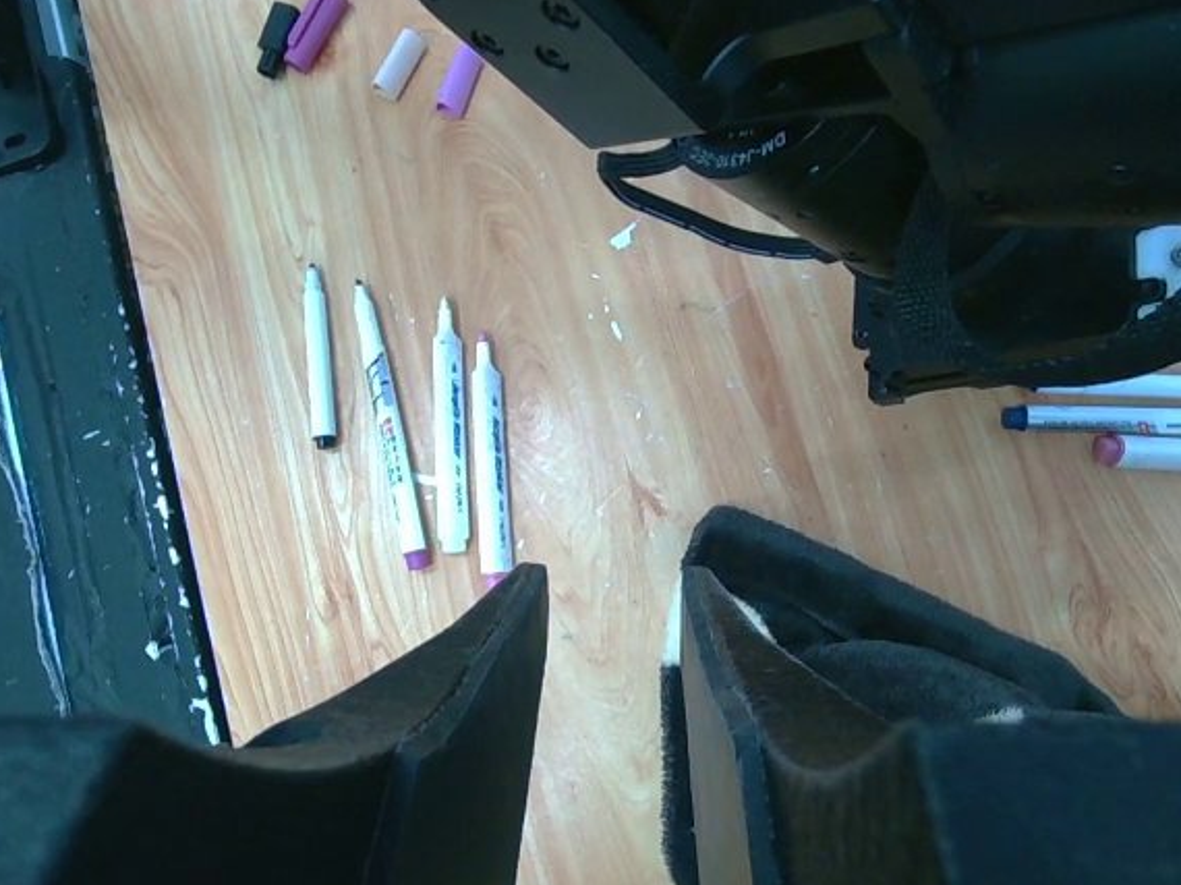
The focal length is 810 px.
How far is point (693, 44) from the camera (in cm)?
12.6
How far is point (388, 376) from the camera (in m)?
0.352
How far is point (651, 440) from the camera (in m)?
0.343
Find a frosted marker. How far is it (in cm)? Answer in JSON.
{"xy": [392, 444], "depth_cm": 34.5}
